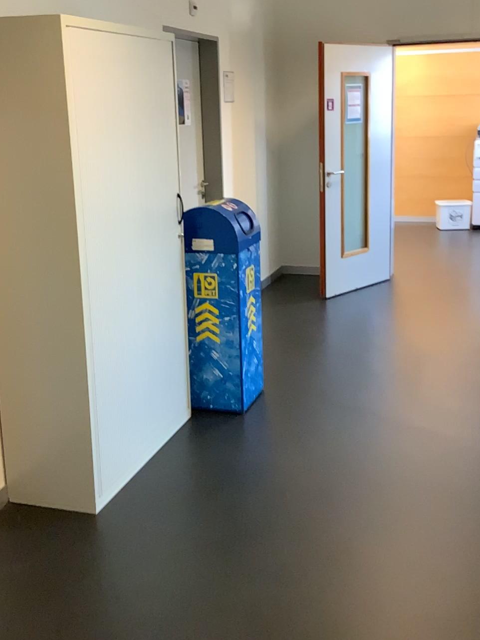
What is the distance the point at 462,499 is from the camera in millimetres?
3200

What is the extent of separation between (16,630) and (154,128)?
2079mm

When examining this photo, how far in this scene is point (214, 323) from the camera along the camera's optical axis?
3986 mm

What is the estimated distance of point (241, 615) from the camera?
257 cm

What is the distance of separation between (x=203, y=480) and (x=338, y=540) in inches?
29.0

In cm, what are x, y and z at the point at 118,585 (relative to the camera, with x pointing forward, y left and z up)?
(275, 41, -89)

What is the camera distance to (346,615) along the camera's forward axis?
2541mm

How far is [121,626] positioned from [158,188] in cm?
193

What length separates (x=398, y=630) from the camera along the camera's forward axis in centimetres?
246

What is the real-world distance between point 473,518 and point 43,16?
2.46 metres

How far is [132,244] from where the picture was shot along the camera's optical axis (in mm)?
3404

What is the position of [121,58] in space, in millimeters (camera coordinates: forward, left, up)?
(3149, 476, 1052)

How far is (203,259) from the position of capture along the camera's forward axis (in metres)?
3.95

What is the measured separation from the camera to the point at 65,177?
2.87 m

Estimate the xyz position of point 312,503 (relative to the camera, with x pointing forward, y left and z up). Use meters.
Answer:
(3.23, -0.29, -0.73)

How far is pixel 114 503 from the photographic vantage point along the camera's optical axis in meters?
3.30

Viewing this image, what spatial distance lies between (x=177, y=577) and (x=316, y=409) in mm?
1590

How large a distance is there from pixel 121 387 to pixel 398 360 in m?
2.10
